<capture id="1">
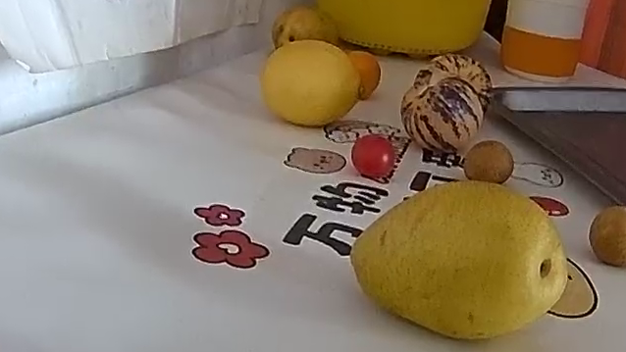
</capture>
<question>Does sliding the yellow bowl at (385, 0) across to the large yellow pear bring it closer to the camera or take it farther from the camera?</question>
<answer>Closer</answer>
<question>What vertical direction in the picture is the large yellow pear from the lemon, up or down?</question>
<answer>Down</answer>
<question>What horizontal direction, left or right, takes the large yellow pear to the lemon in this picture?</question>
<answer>Left</answer>
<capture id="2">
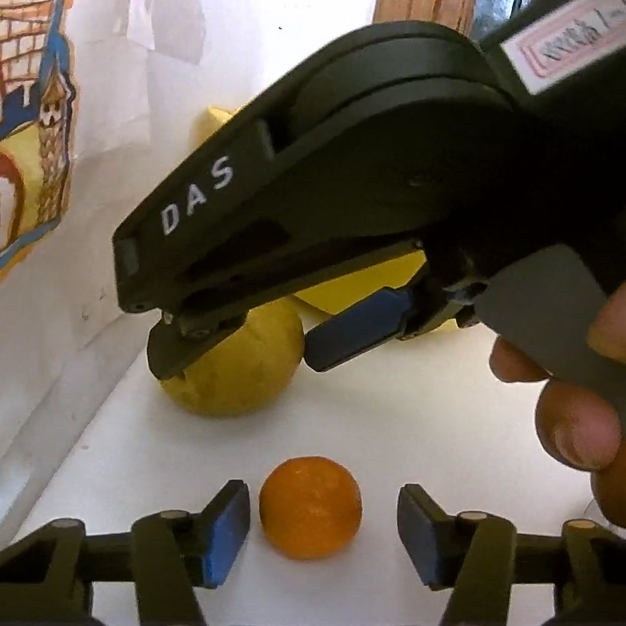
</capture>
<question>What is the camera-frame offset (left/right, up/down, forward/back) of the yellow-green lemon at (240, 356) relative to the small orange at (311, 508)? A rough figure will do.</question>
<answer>Left 3 centimeters, up 5 centimeters, forward 3 centimeters</answer>
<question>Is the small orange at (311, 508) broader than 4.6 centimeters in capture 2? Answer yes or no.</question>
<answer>No</answer>
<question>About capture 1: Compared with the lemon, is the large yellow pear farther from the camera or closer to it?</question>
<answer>Closer</answer>
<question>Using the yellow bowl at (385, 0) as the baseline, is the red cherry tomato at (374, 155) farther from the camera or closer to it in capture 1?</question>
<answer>Closer</answer>
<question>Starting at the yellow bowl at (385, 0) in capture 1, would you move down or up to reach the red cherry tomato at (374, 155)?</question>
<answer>Down</answer>
